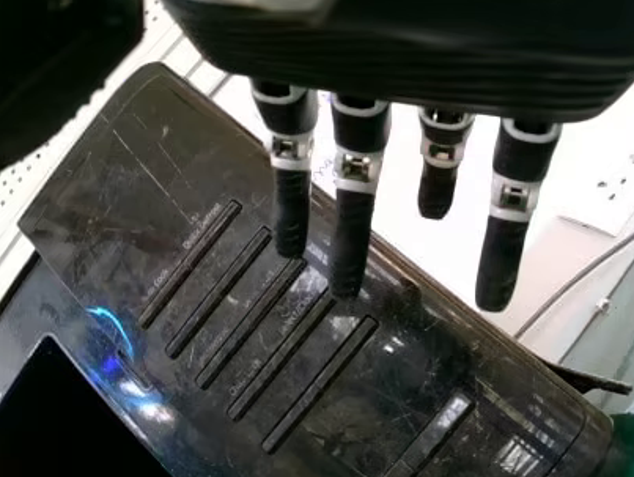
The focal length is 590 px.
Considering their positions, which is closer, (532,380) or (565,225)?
(532,380)

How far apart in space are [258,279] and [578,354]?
383mm

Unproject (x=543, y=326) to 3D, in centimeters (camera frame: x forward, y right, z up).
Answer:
(52.3, 21.3, -8.4)

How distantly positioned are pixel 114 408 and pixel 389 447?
0.137 m

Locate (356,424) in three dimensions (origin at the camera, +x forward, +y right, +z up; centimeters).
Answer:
(19.8, 1.3, -6.5)

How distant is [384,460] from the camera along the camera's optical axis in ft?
0.632

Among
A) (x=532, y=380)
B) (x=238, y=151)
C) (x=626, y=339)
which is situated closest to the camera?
(x=532, y=380)

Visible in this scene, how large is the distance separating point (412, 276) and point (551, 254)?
1.297 ft

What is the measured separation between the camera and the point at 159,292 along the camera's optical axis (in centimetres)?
23.1

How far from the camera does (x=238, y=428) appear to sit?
21.1 cm

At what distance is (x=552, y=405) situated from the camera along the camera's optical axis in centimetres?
18.2

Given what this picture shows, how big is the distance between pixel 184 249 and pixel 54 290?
9.6 cm

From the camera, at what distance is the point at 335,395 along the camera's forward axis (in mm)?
203

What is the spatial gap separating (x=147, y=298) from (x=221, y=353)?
4.0 cm

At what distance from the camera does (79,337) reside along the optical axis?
0.894 feet

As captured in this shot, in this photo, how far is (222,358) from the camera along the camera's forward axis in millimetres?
218

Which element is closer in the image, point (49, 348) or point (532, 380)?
point (532, 380)

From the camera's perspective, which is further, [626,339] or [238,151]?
[626,339]

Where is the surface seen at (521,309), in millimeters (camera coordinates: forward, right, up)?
(543, 197, -70)

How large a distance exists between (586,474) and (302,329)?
4.39 inches

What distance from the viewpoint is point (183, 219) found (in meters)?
0.236

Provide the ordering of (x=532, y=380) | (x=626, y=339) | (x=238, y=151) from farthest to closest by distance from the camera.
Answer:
(x=626, y=339)
(x=238, y=151)
(x=532, y=380)

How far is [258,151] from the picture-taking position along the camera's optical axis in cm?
23.4
